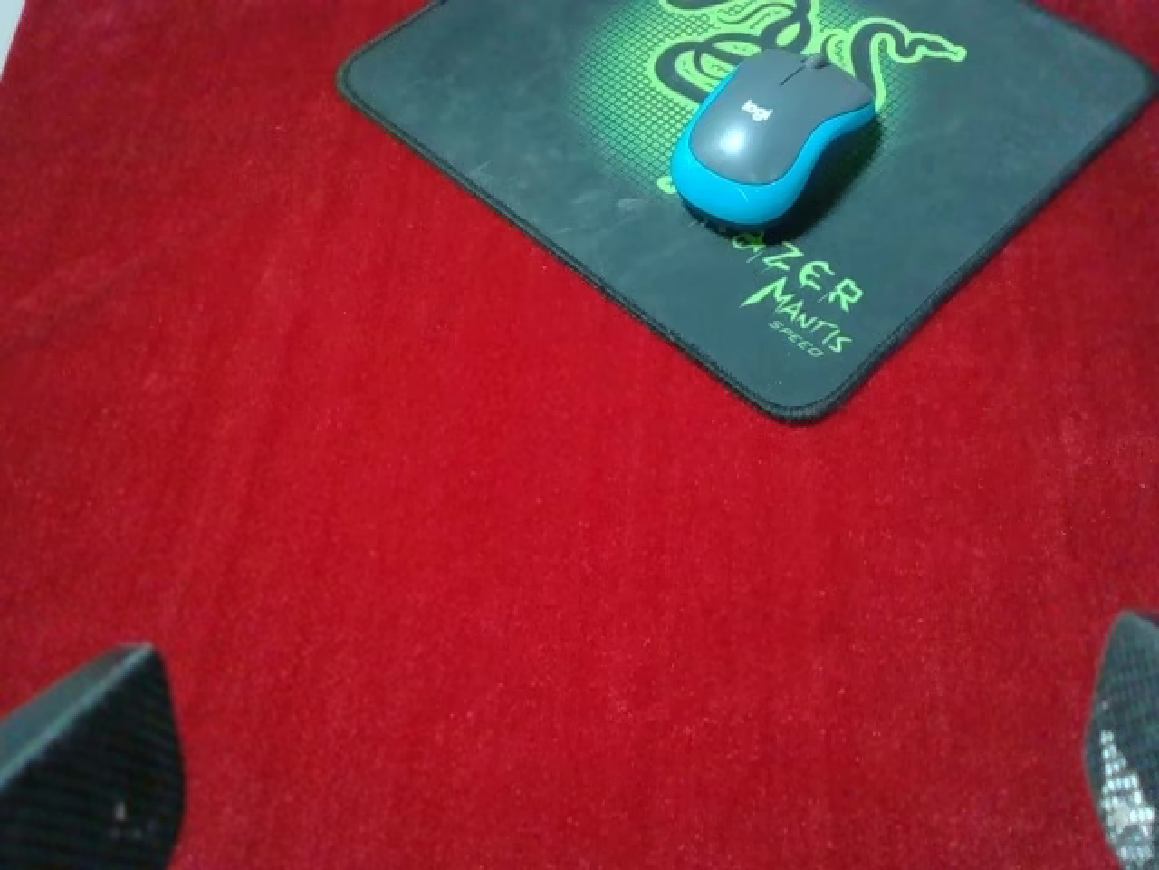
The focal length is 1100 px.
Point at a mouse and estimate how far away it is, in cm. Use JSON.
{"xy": [747, 154], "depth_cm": 42.0}
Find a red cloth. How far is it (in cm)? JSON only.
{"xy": [493, 593], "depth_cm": 37.0}
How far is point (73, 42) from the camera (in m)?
0.525
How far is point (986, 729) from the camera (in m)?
0.340
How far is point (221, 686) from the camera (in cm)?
35.8
